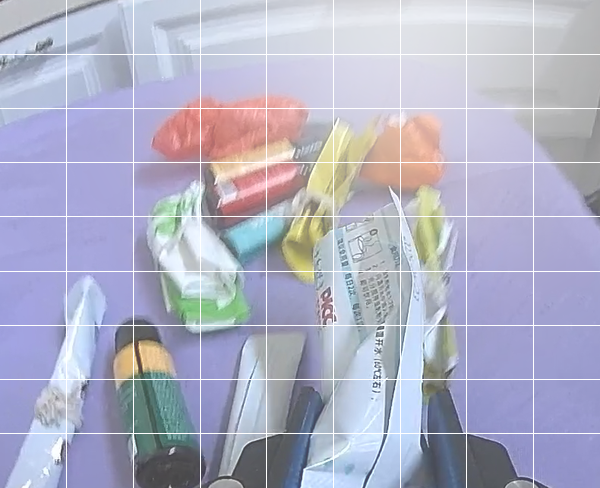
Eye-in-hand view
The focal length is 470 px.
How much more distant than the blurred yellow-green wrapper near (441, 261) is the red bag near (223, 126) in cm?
10.6
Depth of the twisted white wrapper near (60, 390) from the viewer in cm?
15.6
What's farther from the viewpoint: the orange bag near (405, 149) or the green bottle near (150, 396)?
orange bag
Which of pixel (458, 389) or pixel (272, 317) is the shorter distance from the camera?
pixel (458, 389)
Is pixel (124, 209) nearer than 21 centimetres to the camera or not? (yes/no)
No.
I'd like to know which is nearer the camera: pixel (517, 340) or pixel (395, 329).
pixel (395, 329)
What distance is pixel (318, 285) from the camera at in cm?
14.7
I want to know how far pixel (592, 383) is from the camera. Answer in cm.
13.7
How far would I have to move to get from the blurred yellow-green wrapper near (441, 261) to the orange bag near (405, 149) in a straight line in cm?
7.5
